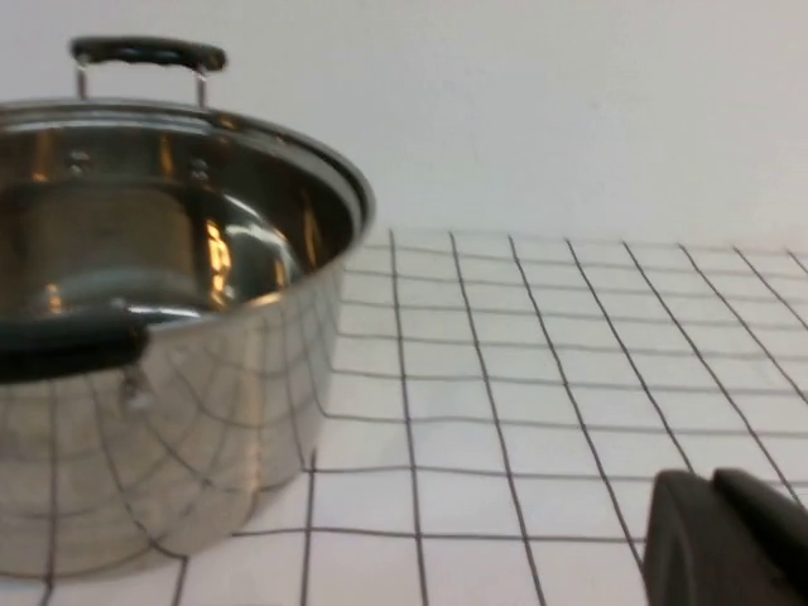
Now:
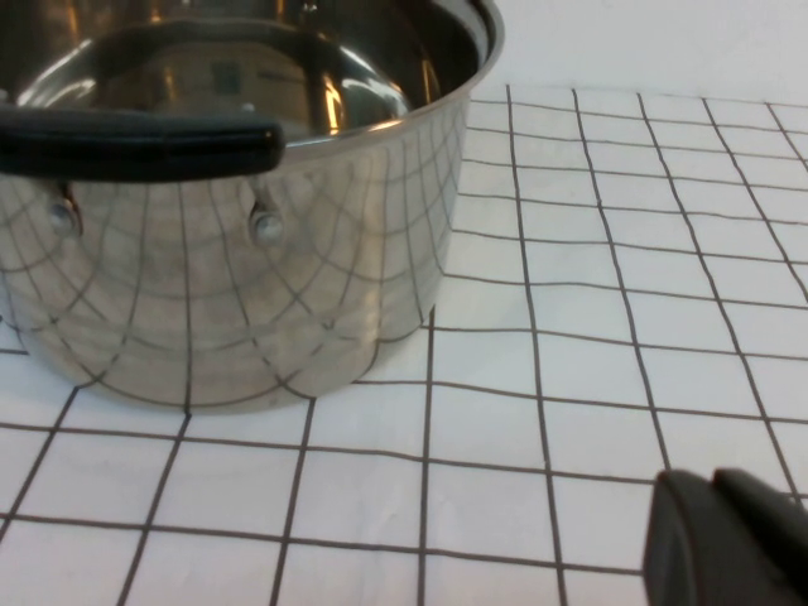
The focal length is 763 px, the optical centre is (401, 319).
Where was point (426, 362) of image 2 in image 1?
[306, 508]
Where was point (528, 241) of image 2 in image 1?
[409, 379]
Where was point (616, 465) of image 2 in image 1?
[491, 601]
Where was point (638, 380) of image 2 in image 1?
[511, 511]
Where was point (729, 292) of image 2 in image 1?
[593, 419]
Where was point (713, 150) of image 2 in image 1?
[577, 287]
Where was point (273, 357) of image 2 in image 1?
[145, 520]
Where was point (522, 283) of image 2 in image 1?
[402, 420]
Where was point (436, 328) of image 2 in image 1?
[317, 471]
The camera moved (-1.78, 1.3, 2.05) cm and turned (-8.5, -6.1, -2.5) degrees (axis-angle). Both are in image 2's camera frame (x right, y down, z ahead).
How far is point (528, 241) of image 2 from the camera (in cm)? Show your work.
Match in image 1: (409, 379)
Lens distortion: small
With the camera's turn undone = (409, 379) rotated by (8.5, 6.1, 2.5) degrees = (491, 268)
Parallax in x = 491 − 528 = -37 px
Pixels from centre = 491 − 401 = 90 px
Depth = (focal length × move right − pixels from centre × move ahead) ÷ parallax = (763 × (-1.78) − 90 × 2.05) ÷ (-37) = (-1358.14 − 184.5) ÷ (-37) = -1542.64 ÷ (-37) = 41.7 cm
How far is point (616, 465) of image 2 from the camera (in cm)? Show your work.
Match in image 1: (491, 601)
Lens distortion: small
With the camera's turn undone = (491, 601) rotated by (8.5, 6.1, 2.5) degrees = (559, 487)
Parallax in x = 559 − 616 = -57 px
Pixels from centre = 559 − 401 = 158 px
Depth = (focal length × move right − pixels from centre × move ahead) ÷ parallax = (763 × (-1.78) − 158 × 2.05) ÷ (-57) = (-1358.14 − 323.9) ÷ (-57) = -1682.04 ÷ (-57) = 29.5 cm
